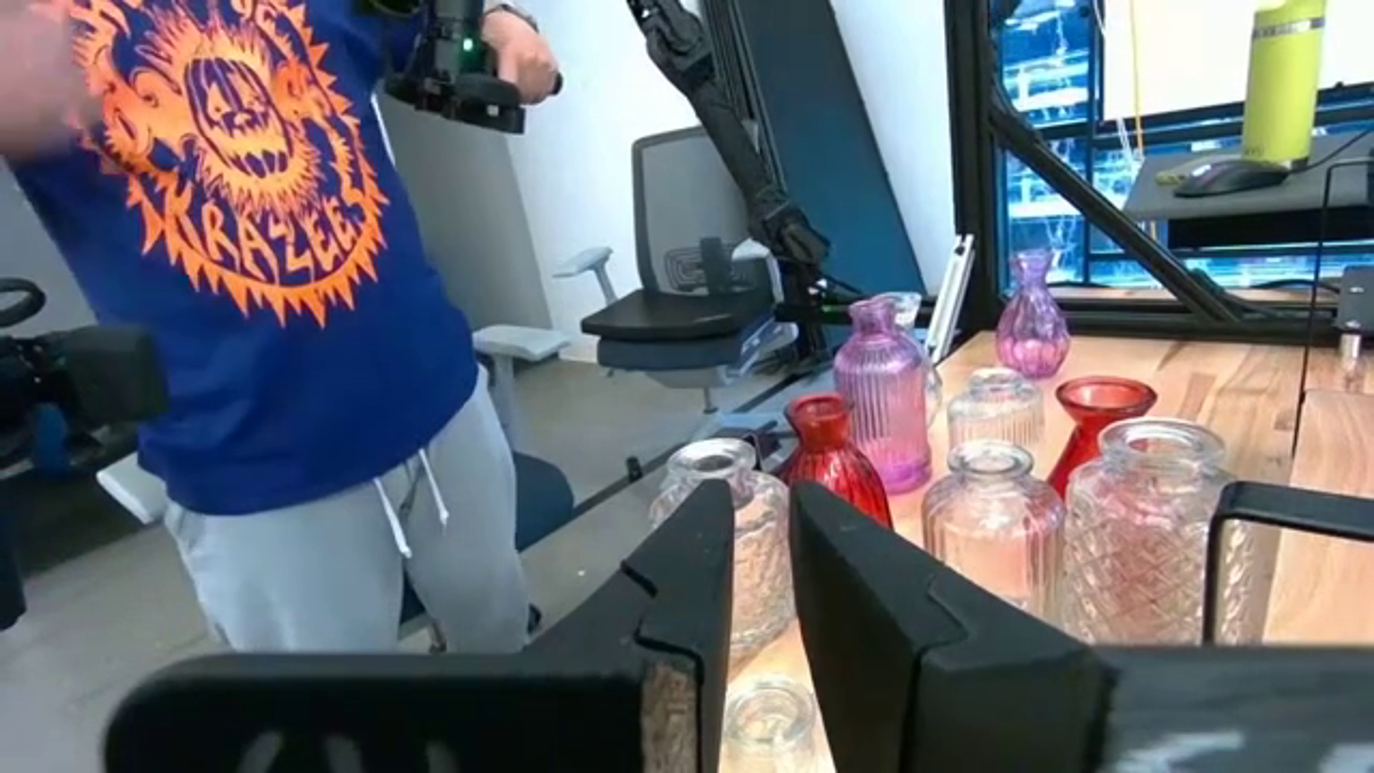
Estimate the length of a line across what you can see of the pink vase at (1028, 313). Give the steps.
Real size ≈ 4.8 cm
Edges: (1003, 313), (1061, 313)
Size in the image = 1061 - 1003 = 58 px
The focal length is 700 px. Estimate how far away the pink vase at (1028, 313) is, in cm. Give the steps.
Distance = focal length × real size / size in the image = 700 × 4.8 / 58 = 57.9 cm
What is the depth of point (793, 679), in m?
0.337
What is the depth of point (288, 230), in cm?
55.2
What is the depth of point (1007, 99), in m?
0.696
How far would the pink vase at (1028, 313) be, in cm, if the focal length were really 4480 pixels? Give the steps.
Distance = focal length × real size / size in the image = 4480 × 4.8 / 58 = 370.8 cm
